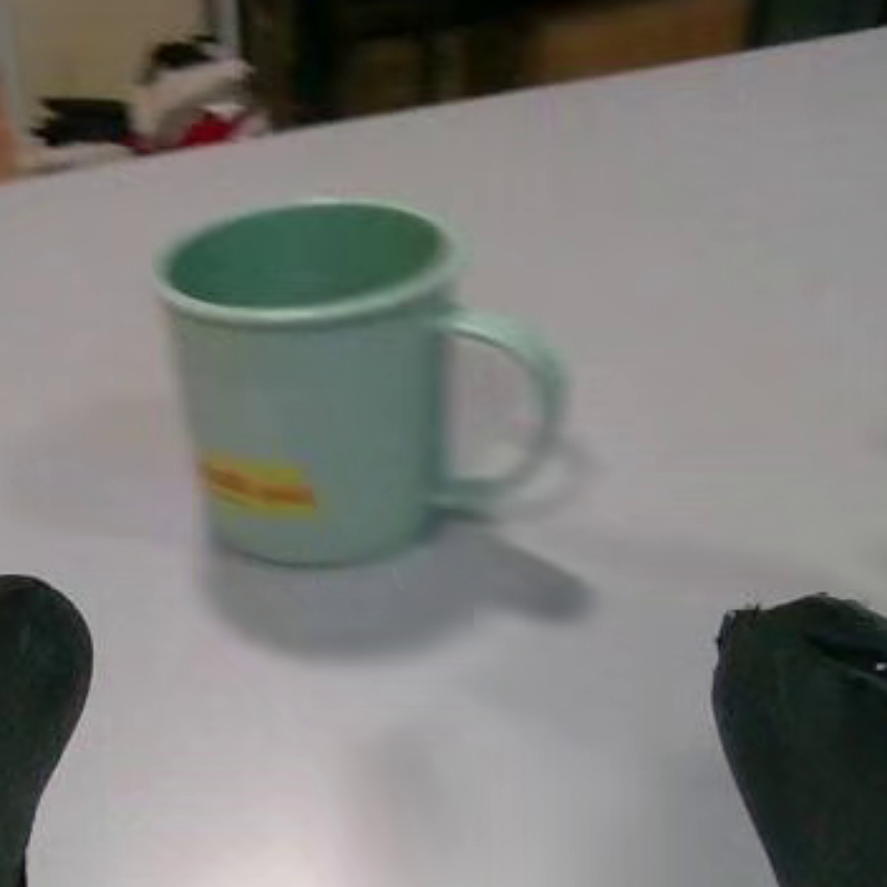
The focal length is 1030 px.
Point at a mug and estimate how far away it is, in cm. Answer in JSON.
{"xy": [343, 454], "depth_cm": 26.5}
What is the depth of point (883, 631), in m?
0.080
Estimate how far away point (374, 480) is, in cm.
27.3
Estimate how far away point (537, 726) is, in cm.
24.6
